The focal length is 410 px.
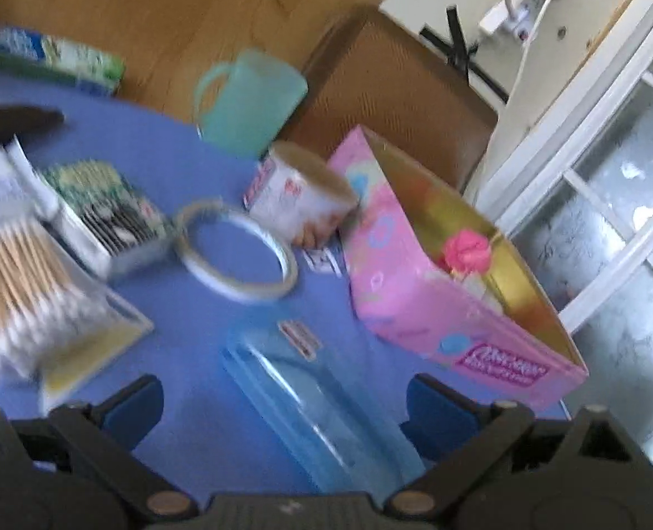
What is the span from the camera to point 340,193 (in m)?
0.320

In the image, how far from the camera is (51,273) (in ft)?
0.456

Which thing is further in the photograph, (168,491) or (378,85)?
(378,85)

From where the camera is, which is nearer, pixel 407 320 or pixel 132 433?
pixel 132 433

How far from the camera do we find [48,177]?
17.1cm

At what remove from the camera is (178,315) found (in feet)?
0.638

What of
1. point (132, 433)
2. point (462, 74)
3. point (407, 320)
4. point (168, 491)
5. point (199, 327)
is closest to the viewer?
point (168, 491)

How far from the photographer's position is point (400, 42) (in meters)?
0.449

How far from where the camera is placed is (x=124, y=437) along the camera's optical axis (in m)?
0.094

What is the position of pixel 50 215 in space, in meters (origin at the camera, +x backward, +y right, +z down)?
(-0.163, -0.132, -0.025)

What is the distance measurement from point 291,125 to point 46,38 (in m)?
0.297

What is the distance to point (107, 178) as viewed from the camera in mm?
199

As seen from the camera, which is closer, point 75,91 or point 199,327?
point 199,327

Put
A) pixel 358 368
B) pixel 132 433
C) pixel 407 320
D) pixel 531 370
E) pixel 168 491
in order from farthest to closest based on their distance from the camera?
pixel 531 370
pixel 407 320
pixel 358 368
pixel 132 433
pixel 168 491

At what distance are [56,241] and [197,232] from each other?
0.332ft

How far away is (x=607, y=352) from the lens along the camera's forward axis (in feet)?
1.675

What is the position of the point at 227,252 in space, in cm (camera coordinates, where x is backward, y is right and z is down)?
(-25.9, -6.3, -0.8)

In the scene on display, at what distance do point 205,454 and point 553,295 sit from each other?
653mm

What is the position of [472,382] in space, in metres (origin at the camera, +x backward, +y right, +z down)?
(-0.325, 0.127, 0.099)

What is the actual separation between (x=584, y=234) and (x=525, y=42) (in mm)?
340

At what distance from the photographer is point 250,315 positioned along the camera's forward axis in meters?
0.228

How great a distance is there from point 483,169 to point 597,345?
36.9 centimetres

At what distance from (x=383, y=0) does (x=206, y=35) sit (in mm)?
218
